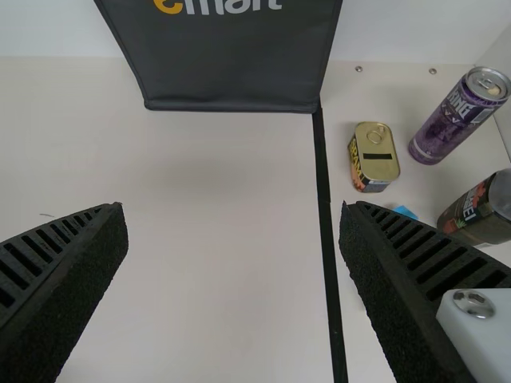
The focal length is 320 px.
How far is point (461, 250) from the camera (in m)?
0.08
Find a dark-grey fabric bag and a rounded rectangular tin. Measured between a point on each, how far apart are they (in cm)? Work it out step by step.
Dark-grey fabric bag: pixel (231, 69), depth ≈ 46.3 cm
Rounded rectangular tin: pixel (374, 156), depth ≈ 45.6 cm
Offset in the image plane ≈ 24.6 cm
Depth offset = 46.3 - 45.6 = 0.7 cm
Distance = √(offset in the image plane² + depth offset²) = √(24.6² + 0.7²) = 24.6 cm
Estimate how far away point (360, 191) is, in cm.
47.5
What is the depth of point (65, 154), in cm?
50.2
